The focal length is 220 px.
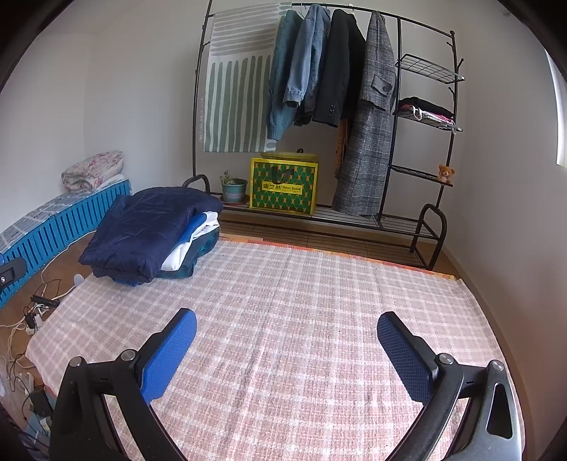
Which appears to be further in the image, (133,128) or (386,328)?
(133,128)

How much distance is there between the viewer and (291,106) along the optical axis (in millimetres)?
719

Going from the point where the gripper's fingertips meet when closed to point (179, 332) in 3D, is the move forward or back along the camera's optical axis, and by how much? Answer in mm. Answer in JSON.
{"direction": "back", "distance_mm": 48}

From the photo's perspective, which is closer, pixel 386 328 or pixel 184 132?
pixel 386 328

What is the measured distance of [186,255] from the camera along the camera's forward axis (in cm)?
44.5

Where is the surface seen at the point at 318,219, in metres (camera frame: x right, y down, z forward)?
(0.166, -0.107, 1.040)

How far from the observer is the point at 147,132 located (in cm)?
136.3

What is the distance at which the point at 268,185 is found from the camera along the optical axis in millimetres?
996

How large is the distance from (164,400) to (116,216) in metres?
0.497

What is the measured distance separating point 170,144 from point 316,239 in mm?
1347

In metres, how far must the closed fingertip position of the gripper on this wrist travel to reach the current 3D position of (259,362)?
0.219

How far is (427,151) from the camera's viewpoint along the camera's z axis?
3.642 feet

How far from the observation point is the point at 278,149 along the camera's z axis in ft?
3.752

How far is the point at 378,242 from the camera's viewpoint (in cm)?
126.6

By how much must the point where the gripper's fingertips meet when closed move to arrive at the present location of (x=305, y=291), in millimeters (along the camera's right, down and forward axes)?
(43, 67, 308)

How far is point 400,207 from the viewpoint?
4.342ft

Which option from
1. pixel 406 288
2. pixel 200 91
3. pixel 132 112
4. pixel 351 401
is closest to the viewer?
pixel 351 401

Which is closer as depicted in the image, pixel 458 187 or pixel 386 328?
pixel 386 328

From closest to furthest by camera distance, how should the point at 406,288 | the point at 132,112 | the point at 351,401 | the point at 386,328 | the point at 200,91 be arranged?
the point at 386,328
the point at 351,401
the point at 406,288
the point at 200,91
the point at 132,112

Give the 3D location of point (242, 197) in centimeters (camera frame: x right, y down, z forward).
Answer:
(-22.7, -23.8, 114.1)

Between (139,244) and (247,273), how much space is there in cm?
25.4

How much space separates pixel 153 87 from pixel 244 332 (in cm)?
191.3

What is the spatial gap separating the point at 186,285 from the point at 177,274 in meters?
0.034

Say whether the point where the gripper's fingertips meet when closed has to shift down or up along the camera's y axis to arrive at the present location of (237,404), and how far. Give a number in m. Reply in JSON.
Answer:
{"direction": "down", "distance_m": 0.183}

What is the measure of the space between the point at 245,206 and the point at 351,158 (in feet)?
1.912

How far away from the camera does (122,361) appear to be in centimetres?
5.0

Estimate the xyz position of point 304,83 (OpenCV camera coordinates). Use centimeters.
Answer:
(8.0, -62.6, 68.0)
